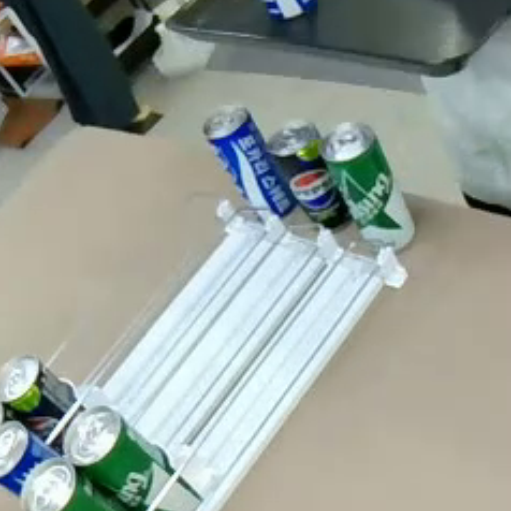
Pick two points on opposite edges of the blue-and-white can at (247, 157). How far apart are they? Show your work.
Physical size ≈ 13.7 cm
Opposite edges: (218, 110), (284, 215)
Size in the image = √((284 − 218)² + (215 − 110)²) = 124 px
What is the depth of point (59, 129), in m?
3.224
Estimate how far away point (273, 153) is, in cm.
74.7
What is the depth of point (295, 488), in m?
0.646
